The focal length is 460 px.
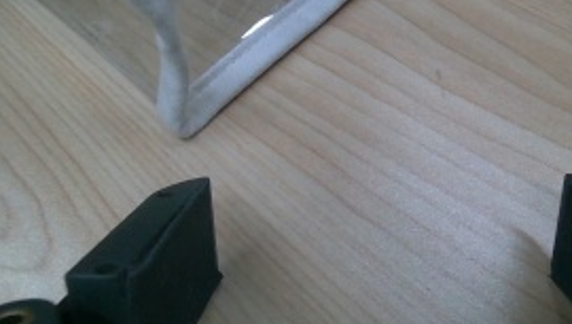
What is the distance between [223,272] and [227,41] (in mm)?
72

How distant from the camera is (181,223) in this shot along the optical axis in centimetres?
7.5

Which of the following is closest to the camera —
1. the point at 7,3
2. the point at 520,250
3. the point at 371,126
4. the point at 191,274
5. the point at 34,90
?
the point at 191,274

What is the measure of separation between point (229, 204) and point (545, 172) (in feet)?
0.261

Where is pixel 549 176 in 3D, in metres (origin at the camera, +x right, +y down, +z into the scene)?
(0.066, 0.004, 0.108)

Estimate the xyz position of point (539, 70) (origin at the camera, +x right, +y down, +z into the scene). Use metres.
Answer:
(0.073, -0.026, 0.125)

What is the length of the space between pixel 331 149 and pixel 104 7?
92 mm

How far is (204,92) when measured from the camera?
129 millimetres

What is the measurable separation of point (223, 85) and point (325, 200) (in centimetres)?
4.4

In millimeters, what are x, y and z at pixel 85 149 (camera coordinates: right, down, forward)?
(-52, -3, 130)

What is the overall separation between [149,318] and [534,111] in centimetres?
10.7

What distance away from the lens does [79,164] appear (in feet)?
0.417

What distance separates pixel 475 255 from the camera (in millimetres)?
101

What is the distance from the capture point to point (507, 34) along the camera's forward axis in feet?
0.436

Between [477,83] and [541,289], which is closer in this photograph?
[541,289]

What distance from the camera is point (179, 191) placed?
3.29 inches

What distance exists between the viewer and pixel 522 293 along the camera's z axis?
9.5 centimetres

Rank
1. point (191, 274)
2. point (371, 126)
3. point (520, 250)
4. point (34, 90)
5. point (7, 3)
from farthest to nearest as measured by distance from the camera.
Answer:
point (7, 3)
point (34, 90)
point (371, 126)
point (520, 250)
point (191, 274)

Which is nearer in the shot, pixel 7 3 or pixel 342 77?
pixel 342 77

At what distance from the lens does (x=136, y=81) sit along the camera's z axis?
0.458 ft

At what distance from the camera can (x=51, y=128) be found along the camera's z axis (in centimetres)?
13.5

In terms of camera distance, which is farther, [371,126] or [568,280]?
[371,126]

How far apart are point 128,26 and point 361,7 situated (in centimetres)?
7.3
